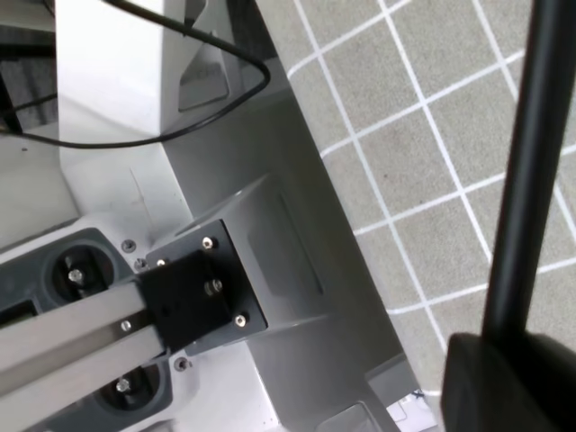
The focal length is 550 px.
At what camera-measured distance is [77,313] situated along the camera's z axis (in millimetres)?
258

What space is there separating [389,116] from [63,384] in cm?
22.0

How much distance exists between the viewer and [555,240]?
0.930ft

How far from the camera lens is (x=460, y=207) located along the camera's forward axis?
30.8cm

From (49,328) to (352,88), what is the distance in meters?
0.209

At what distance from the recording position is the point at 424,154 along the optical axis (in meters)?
0.312

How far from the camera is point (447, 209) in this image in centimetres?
31.2

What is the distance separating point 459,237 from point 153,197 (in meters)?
0.215

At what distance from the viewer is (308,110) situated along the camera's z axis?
0.339 meters

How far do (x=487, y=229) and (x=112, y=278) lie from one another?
8.69 inches

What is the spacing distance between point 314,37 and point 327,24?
10 millimetres

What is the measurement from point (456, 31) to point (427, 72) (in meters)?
0.025

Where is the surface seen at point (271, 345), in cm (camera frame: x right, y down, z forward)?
(-0.5, 7.9, 38.4)

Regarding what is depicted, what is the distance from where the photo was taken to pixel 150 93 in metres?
0.358

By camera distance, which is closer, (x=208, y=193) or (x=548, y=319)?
(x=548, y=319)

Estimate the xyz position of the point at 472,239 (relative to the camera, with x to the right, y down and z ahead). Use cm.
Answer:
(10.8, 0.4, 30.8)

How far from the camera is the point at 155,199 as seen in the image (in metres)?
0.400

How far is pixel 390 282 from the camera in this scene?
33.6 cm

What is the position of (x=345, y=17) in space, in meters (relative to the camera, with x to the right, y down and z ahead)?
(0.038, -0.124, 0.319)

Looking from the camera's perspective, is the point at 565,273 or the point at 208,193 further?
the point at 208,193
